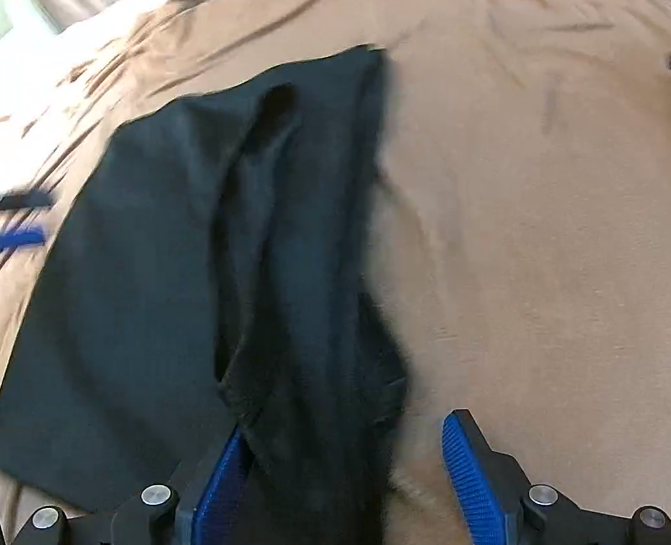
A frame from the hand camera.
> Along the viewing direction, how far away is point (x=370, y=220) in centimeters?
17.4 cm.
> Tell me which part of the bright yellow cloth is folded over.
The cloth is black, not yellow.
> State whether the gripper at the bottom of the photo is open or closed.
It is open.
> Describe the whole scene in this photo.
A dark, partly folded piece of cloth lies on a wrinkled tan fabric surface. Two black gripper fingers with ribbed blue pads reach in from the bottom edge, one over the dark cloth and one over the tan fabric. Blurry black and blue tips are also visible at the left edge.
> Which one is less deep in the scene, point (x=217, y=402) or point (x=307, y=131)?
Point (x=217, y=402).
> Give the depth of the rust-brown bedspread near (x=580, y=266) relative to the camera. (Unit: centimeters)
13.4 cm.
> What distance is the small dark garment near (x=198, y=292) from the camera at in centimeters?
17.7 cm.
